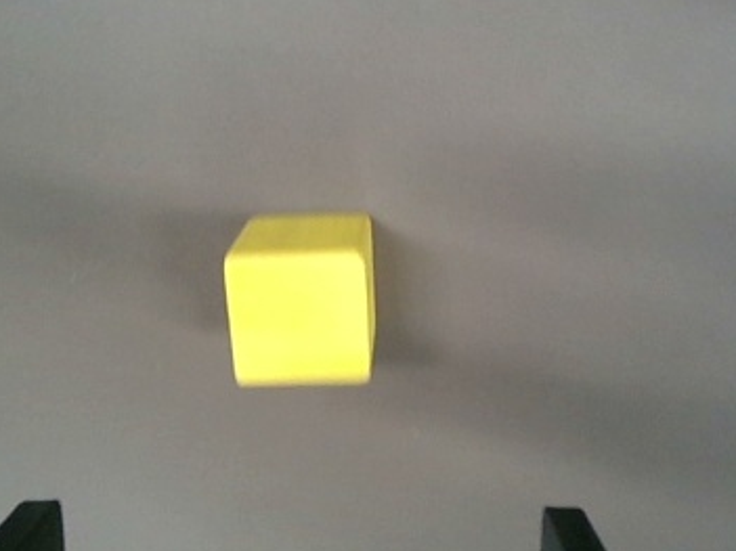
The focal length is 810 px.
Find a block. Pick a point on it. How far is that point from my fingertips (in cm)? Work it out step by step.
Where the fingertips would meet: at (310, 526), depth ≈ 16.4 cm
Block: at (300, 298), depth ≈ 28.2 cm
Forward = object depth − fingertip depth = 28.2 − 16.4 = 11.8 cm
Right of the fingertips ≈ -1.1 cm
Down from the fingertips ≈ -3.7 cm
Distance = √(forward² + right² + down²) = √(11.8² + (-1.1)² + (-3.7)²) = 12.4 cm
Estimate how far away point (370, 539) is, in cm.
36.7
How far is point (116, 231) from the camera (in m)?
0.33
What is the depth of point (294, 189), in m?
0.32
